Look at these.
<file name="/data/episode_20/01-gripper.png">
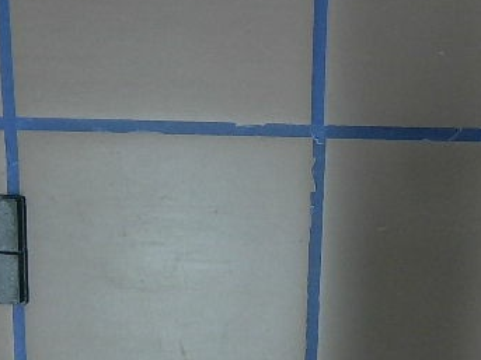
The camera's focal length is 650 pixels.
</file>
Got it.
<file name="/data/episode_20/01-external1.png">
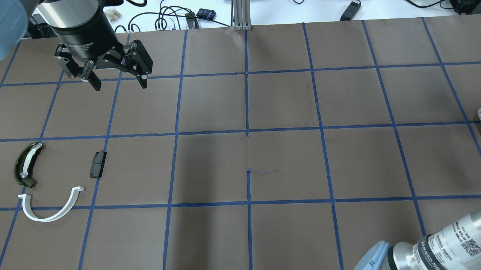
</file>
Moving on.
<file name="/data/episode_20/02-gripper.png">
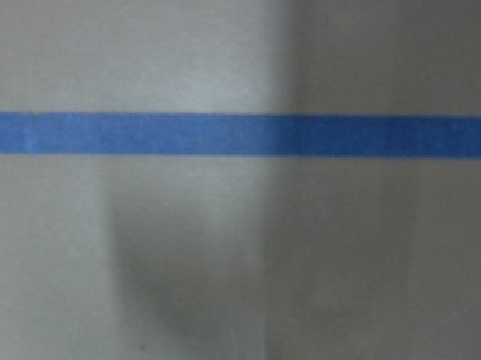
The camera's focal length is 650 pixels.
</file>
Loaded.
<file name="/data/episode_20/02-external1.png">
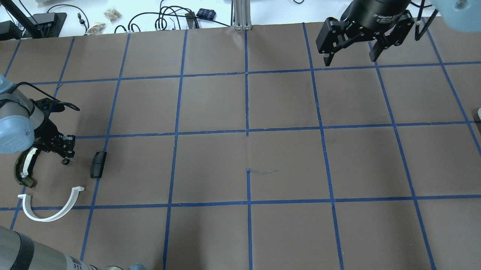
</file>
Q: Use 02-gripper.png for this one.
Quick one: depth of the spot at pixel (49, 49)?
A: 153 mm
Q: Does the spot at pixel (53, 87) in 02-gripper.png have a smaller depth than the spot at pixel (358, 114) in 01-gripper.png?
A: Yes
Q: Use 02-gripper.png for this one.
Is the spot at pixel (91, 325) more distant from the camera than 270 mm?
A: No
